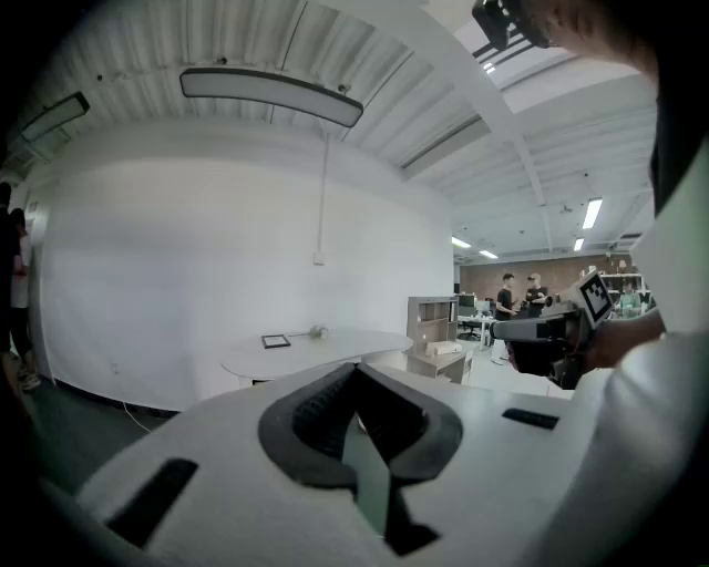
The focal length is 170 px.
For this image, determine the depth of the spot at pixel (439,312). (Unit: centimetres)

191.7 centimetres

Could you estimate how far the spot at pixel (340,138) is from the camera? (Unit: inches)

56.3 inches

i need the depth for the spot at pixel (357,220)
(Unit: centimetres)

152.4 centimetres

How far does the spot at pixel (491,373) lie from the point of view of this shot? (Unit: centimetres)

207.2 centimetres

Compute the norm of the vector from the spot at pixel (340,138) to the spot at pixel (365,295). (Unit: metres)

1.640 metres

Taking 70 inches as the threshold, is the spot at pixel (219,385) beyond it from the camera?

No

